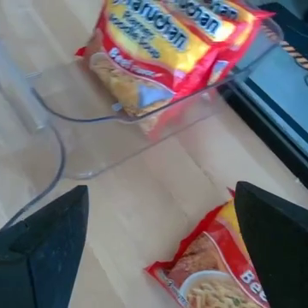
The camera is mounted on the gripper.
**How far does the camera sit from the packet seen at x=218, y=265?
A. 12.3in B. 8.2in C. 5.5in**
B. 8.2in

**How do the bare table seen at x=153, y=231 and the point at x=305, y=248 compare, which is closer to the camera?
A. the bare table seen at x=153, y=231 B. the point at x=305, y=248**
B. the point at x=305, y=248

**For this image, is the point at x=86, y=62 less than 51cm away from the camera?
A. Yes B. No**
A. Yes

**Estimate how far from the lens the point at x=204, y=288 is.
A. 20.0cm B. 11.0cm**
A. 20.0cm

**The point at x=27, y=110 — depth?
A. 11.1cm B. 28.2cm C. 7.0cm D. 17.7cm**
B. 28.2cm

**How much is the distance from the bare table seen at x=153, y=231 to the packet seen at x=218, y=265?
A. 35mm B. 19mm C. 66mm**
C. 66mm

